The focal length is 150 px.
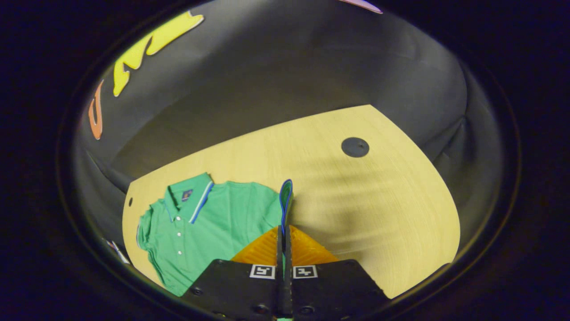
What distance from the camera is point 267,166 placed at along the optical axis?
259 millimetres

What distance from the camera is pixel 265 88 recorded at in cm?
23.0

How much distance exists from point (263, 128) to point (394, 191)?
0.317m

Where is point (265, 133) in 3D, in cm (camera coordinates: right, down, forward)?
(-4.9, -8.2, 32.2)

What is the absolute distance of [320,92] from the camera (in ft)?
0.831

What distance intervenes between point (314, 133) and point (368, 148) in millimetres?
117

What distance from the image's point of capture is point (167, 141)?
0.279 metres

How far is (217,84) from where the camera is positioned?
0.651ft

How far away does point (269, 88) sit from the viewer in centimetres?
23.2

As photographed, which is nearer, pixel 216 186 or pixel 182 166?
pixel 216 186

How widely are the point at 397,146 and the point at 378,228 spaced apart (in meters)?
0.185

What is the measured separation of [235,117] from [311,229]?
0.284 metres

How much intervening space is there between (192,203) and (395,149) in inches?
16.70

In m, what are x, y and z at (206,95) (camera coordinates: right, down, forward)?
(-0.154, -0.151, 0.212)

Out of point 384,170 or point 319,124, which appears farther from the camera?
point 319,124

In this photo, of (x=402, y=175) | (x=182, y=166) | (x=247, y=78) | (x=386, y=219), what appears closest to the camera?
(x=386, y=219)

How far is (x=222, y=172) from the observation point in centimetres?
27.8

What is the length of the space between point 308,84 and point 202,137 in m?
0.287

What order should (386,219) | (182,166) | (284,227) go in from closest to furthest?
(284,227) → (386,219) → (182,166)

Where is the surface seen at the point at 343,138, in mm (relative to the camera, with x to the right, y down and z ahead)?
(113, -58, 260)

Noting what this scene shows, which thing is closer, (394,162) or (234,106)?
(394,162)

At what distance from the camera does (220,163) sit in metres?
0.297

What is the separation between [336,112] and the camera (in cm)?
31.5
